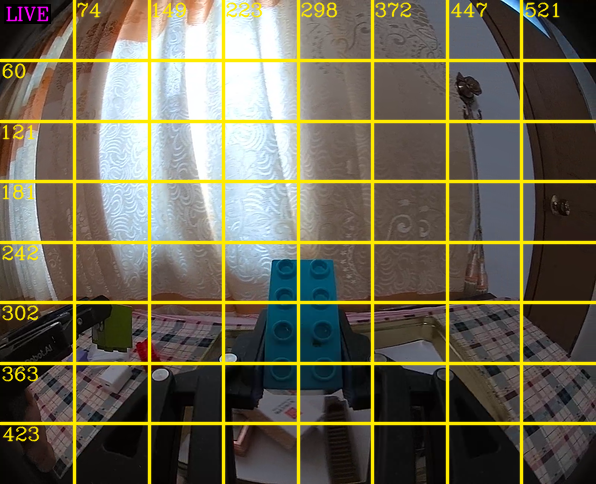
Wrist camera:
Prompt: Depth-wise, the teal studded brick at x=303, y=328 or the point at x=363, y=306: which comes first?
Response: The teal studded brick at x=303, y=328

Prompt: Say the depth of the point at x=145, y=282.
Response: 42.9cm

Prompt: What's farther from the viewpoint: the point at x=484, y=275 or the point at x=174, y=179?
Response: The point at x=484, y=275

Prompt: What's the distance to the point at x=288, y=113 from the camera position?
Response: 33.2cm

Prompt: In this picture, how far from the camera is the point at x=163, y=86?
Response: 28.0cm

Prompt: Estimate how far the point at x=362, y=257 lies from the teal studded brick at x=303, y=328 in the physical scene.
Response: 29.1cm

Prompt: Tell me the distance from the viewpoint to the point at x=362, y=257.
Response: 36.4cm

